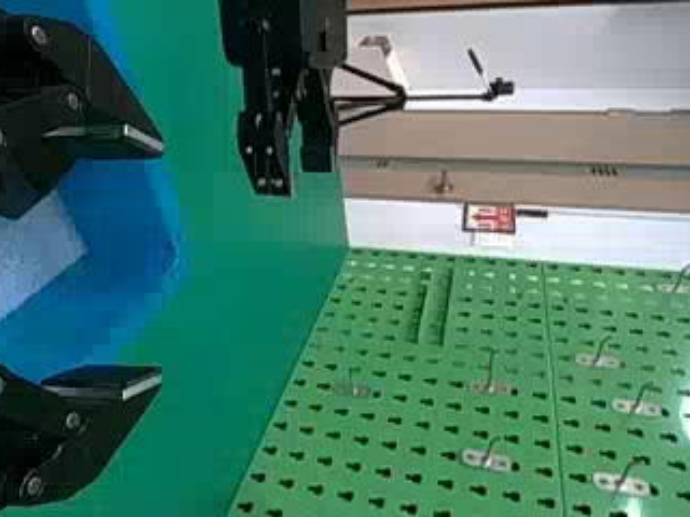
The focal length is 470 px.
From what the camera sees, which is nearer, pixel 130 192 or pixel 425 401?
pixel 130 192

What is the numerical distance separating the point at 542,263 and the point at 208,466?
88.0cm

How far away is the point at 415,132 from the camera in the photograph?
2.28m

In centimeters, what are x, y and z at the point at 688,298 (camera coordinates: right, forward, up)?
(75.7, 98.7, -8.8)

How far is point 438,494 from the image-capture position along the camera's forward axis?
706 millimetres

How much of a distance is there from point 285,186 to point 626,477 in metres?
0.72

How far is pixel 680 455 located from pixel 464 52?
2.54 meters

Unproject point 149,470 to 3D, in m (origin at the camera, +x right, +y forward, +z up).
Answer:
(-0.226, 0.542, -0.246)

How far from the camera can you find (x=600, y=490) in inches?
26.86

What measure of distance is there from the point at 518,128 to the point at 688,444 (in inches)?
69.92

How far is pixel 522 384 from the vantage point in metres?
0.85

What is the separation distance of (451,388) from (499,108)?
6.603 feet

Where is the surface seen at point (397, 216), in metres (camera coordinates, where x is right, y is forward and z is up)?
(0.188, 1.643, 0.148)

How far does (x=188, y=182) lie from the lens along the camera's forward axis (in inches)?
23.11

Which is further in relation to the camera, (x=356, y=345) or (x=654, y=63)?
(x=654, y=63)

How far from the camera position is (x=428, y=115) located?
97.13 inches

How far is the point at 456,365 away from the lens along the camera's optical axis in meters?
0.91

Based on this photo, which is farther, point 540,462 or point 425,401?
point 425,401

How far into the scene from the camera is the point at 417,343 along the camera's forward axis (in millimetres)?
968

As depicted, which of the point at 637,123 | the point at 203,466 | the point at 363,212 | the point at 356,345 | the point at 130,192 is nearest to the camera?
the point at 130,192

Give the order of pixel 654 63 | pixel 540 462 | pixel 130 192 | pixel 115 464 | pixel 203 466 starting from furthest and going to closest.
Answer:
pixel 654 63
pixel 540 462
pixel 203 466
pixel 115 464
pixel 130 192

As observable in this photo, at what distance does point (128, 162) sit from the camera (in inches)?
13.68

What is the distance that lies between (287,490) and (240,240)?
1.322 feet
